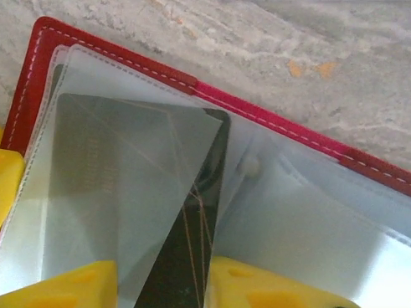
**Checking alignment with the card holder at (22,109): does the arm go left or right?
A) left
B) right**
A

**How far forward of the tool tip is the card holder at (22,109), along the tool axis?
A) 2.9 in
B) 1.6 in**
B

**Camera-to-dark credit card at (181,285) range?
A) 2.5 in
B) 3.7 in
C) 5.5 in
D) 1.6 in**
B

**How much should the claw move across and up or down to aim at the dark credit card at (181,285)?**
Right: 0.2 in, then down: 0.1 in.

